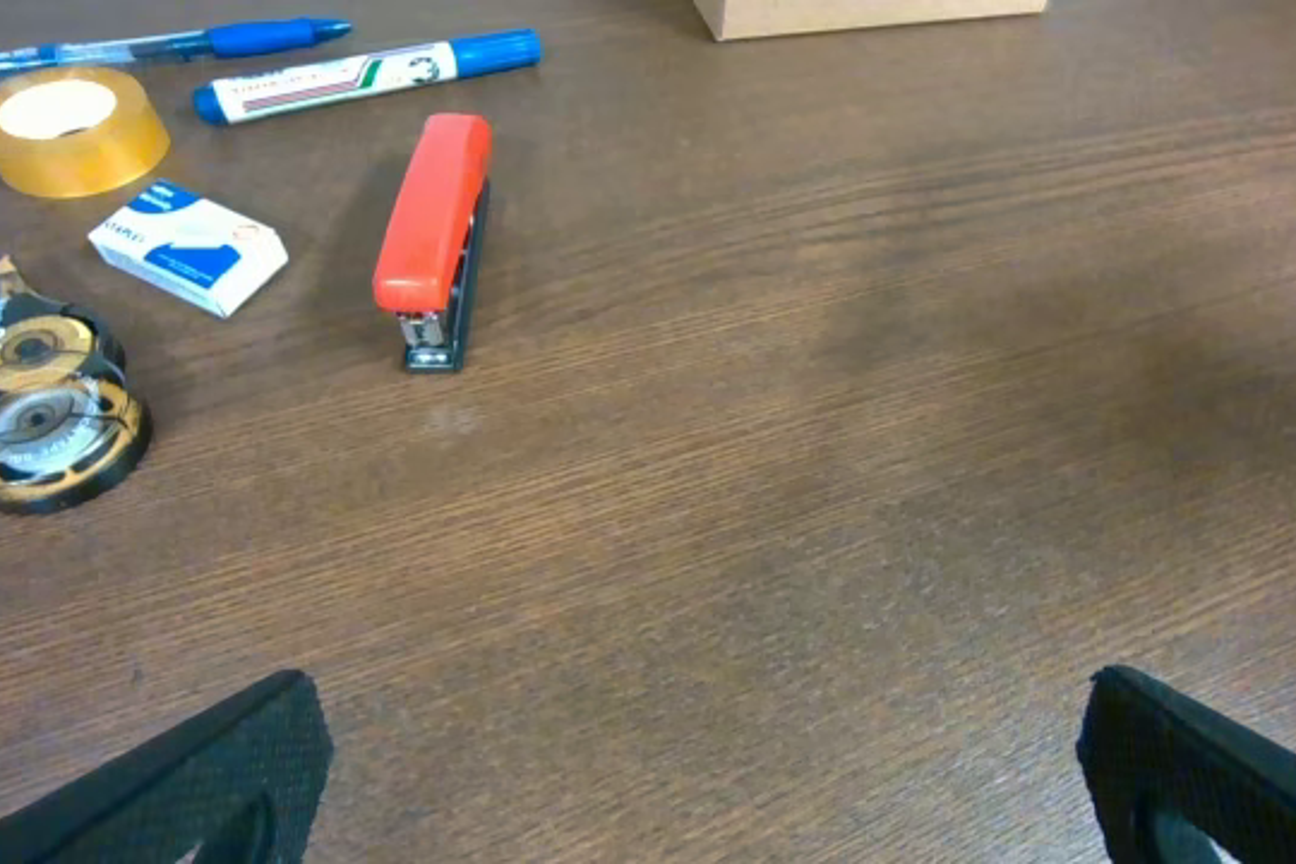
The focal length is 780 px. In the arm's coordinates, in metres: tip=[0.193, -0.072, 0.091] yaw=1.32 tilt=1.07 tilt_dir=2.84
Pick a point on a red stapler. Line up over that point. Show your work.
Red stapler: at (428, 265)
Going straight down, the gripper lands at: (667, 836)
Offset right in the image: about -0.075 m
Offset up in the image: about 0.138 m
Image right, in the arm's axes = (cos(yaw), sin(yaw)) = (cos(1.32), sin(1.32)) = (0.248, 0.969)
Image up, in the arm's axes = (-sin(yaw), cos(yaw)) = (-0.969, 0.248)
Move = offset right * image right + offset up * image up = -0.075 * (0.248, 0.969) + 0.138 * (-0.969, 0.248) = (-0.152, -0.038) m
Goal = tip + move = (0.193, -0.072) + (-0.152, -0.038) = (0.041, -0.110) m
Length of the move = sqrt((-0.152)^2 + (-0.038)^2) = 0.157 m
Lined up before moving (within 0.02 m)? 0.157 >= 0.02, so no
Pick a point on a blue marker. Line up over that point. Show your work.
Blue marker: at (236, 99)
Going straight down, the gripper lands at: (667, 836)
Offset right in the image: about -0.178 m
Offset up in the image: about 0.250 m
Image right, in the arm's axes = (cos(yaw), sin(yaw)) = (cos(1.32), sin(1.32)) = (0.248, 0.969)
Image up, in the arm's axes = (-sin(yaw), cos(yaw)) = (-0.969, 0.248)
Move = offset right * image right + offset up * image up = -0.178 * (0.248, 0.969) + 0.250 * (-0.969, 0.248) = (-0.286, -0.110) m
Goal = tip + move = (0.193, -0.072) + (-0.286, -0.110) = (-0.093, -0.182) m
Length of the move = sqrt((-0.286)^2 + (-0.110)^2) = 0.306 m
Lined up before moving (within 0.02 m)? 0.306 >= 0.02, so no
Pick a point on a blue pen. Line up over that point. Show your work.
Blue pen: at (258, 37)
Going straight down, the gripper lands at: (667, 836)
Offset right in the image: about -0.187 m
Offset up in the image: about 0.300 m
Image right, in the arm's axes = (cos(yaw), sin(yaw)) = (cos(1.32), sin(1.32)) = (0.248, 0.969)
Image up, in the arm's axes = (-sin(yaw), cos(yaw)) = (-0.969, 0.248)
Move = offset right * image right + offset up * image up = -0.187 * (0.248, 0.969) + 0.300 * (-0.969, 0.248) = (-0.337, -0.107) m
Goal = tip + move = (0.193, -0.072) + (-0.337, -0.107) = (-0.144, -0.179) m
Length of the move = sqrt((-0.337)^2 + (-0.107)^2) = 0.354 m
Lined up before moving (within 0.02 m)? 0.354 >= 0.02, so no
